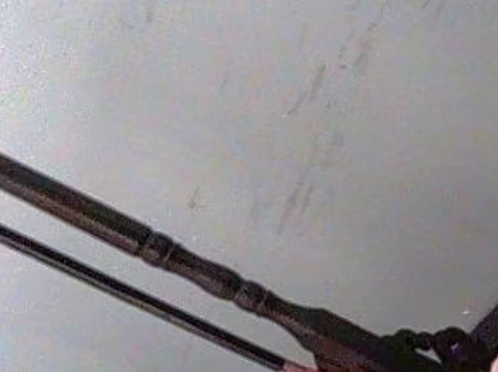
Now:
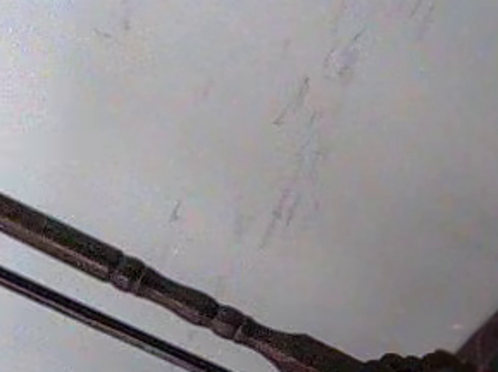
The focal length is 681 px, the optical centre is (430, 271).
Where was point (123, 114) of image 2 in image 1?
[144, 103]
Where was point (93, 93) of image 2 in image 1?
[116, 83]
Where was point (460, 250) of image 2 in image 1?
[470, 237]
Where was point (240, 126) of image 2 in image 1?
[257, 115]
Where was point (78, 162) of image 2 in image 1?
[100, 151]
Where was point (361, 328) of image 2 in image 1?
[372, 314]
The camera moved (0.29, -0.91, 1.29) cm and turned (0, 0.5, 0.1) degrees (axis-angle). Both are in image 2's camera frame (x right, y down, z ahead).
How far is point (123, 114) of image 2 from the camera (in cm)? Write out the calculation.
Match in image 1: (144, 103)
Lens distortion: small
With the camera's turn undone = (144, 103) rotated by (0, -0.5, -0.1) degrees = (137, 103)
Parallax in x = 137 - 123 = 14 px
Pixels from centre = 137 - 430 = -293 px
Depth = (focal length × move right - pixels from centre × move ahead) / parallax = (681 × 0.29 - (-293) × 1.29) / 14 = (197.49 - (-377.97)) / 14 = 575.46 / 14 = 41.1 cm
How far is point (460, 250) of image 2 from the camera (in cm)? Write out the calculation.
Match in image 1: (470, 237)
Lens distortion: small
With the camera's turn undone = (470, 237) rotated by (0, -0.5, -0.1) degrees = (464, 237)
Parallax in y = 237 - 250 = -13 px
Pixels from centre = 237 - 271 = -34 px
Depth = (focal length × move down - pixels from centre × move ahead) / parallax = (681 × (-0.91) - (-34) × 1.29) / (-13) = (-619.71 - (-43.86)) / (-13) = -575.85 / (-13) = 44.3 cm
